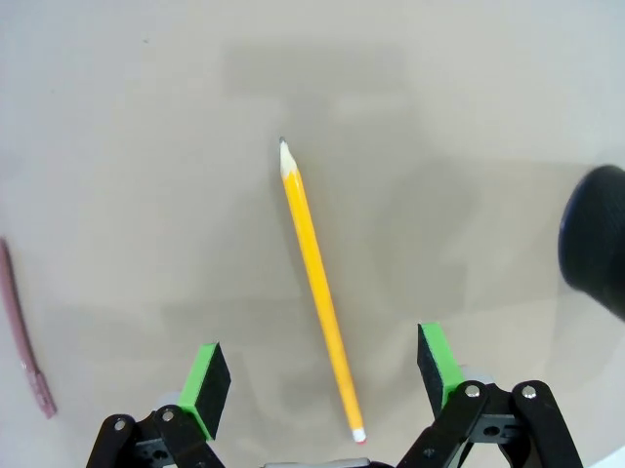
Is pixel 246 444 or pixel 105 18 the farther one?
pixel 246 444

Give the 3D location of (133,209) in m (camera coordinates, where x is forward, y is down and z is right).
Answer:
(0.154, -0.016, -0.087)

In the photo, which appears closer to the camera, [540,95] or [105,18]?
[105,18]

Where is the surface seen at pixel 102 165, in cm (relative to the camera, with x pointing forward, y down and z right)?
(14.7, -3.7, -10.3)

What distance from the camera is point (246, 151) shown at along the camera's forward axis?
0.490ft

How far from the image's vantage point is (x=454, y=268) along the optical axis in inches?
6.75

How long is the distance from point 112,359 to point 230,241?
0.11 meters

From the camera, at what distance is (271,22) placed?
13.2cm

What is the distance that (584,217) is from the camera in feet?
0.50

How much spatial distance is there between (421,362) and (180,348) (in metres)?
0.13

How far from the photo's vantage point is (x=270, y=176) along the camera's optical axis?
0.15 meters

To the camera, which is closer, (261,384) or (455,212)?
(455,212)

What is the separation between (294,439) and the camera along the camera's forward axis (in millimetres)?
204

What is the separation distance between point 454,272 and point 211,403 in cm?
13.0

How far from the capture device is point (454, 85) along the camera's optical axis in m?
0.14

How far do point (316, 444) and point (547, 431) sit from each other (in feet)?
0.55

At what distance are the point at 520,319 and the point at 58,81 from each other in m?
0.29

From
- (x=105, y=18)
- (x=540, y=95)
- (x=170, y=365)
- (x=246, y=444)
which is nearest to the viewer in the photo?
(x=105, y=18)

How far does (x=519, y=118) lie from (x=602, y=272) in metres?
0.09

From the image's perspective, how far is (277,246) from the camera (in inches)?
6.44

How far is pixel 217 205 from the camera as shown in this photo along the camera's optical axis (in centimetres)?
15.6

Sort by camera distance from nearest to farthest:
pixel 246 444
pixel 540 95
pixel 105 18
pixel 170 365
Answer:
pixel 105 18 → pixel 540 95 → pixel 170 365 → pixel 246 444

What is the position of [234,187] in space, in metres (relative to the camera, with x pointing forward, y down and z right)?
(0.154, -0.025, -0.036)
